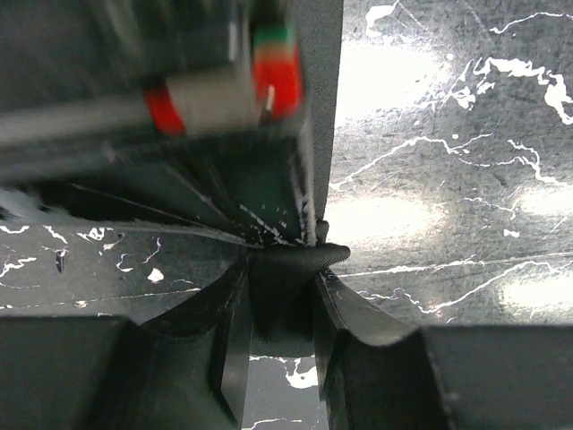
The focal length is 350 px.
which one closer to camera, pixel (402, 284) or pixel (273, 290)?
Pretty sure it's pixel (273, 290).

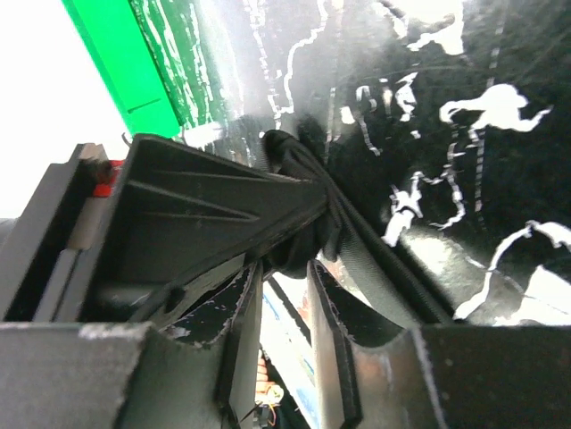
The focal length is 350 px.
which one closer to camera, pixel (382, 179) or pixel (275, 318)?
Pretty sure it's pixel (382, 179).

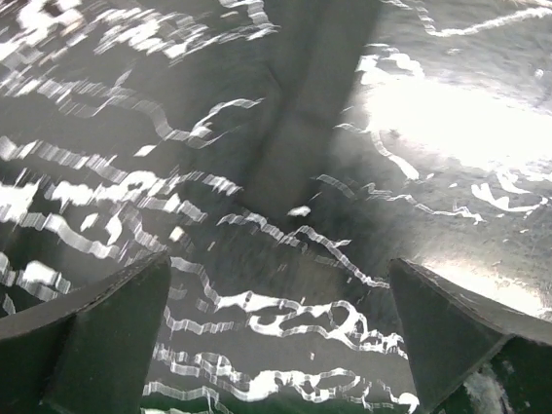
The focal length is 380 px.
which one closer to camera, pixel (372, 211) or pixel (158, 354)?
Pretty sure it's pixel (372, 211).

